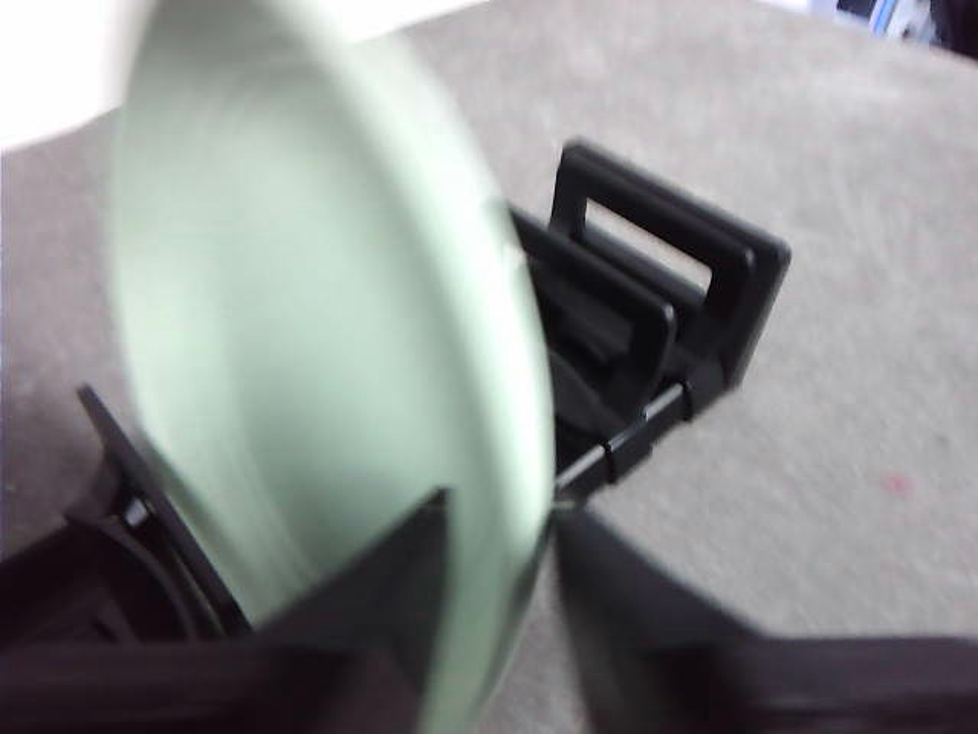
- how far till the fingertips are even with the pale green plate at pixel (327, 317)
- about 3.4 cm
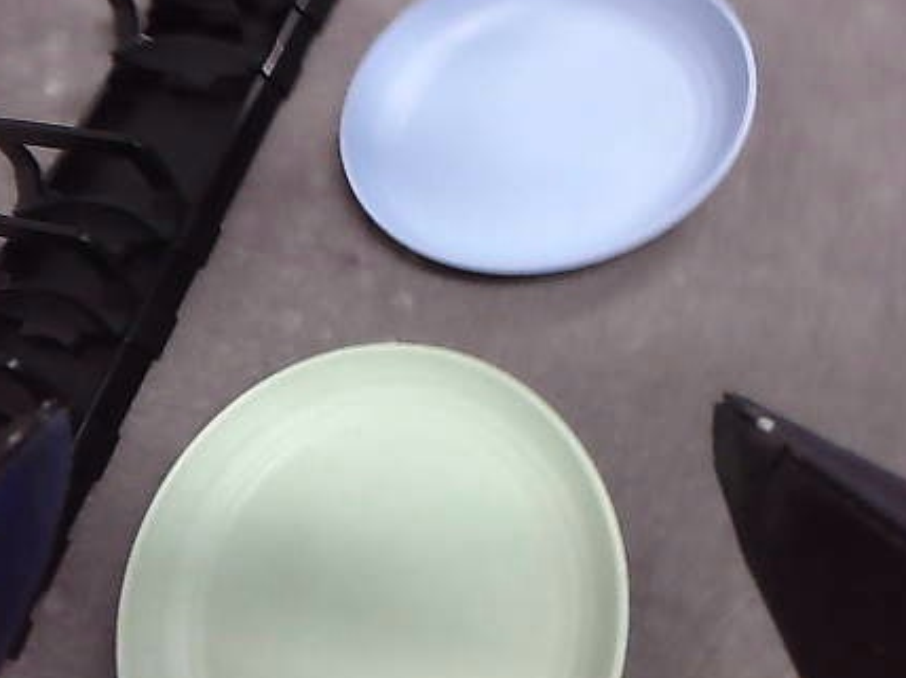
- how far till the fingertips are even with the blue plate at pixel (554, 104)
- about 36.5 cm
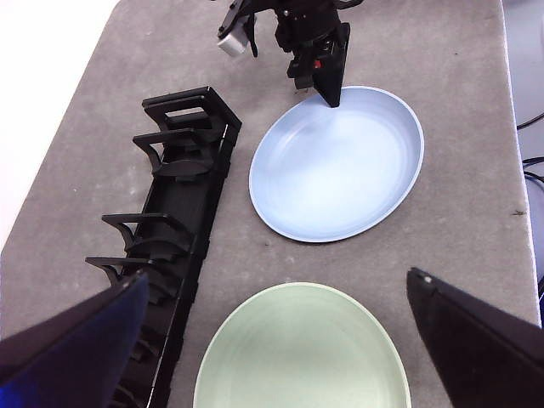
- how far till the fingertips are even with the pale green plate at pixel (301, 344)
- about 18.5 cm
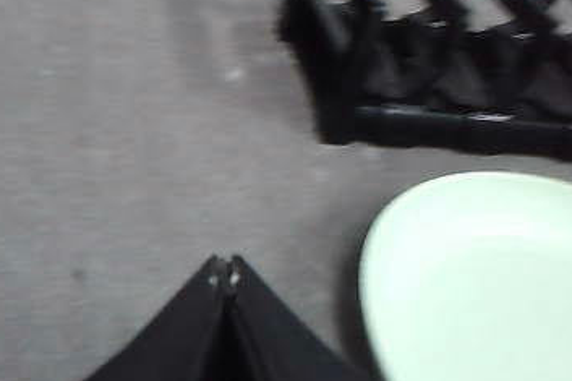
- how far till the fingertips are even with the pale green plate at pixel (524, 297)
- about 15.4 cm
